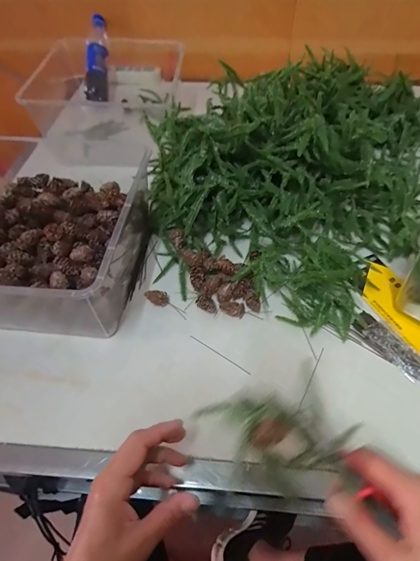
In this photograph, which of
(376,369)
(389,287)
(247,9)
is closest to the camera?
(376,369)

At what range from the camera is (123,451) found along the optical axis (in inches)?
11.77

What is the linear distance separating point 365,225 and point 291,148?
189 millimetres

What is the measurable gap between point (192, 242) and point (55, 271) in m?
0.228

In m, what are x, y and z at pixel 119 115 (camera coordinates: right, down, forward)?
(-0.231, -0.420, 0.844)

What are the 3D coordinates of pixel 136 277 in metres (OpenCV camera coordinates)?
(-0.121, -0.004, 0.546)

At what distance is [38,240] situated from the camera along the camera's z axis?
47.7 cm

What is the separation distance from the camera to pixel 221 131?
55.6 centimetres

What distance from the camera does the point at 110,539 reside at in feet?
0.842

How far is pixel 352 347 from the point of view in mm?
471

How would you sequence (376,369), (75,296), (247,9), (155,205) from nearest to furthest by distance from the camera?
1. (75,296)
2. (376,369)
3. (155,205)
4. (247,9)

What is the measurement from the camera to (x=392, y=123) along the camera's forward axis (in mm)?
686

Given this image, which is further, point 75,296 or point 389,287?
point 389,287

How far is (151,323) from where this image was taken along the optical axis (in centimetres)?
49.1

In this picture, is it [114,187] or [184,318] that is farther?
[114,187]

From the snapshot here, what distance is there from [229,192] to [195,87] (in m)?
0.475

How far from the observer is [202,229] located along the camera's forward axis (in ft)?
1.942

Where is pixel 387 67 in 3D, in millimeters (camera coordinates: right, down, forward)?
(499, -599, 933)

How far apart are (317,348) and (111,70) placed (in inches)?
36.50

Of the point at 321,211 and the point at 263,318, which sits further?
the point at 321,211

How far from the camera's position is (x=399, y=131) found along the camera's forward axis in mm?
686

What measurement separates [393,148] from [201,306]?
561mm

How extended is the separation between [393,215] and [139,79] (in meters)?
0.804
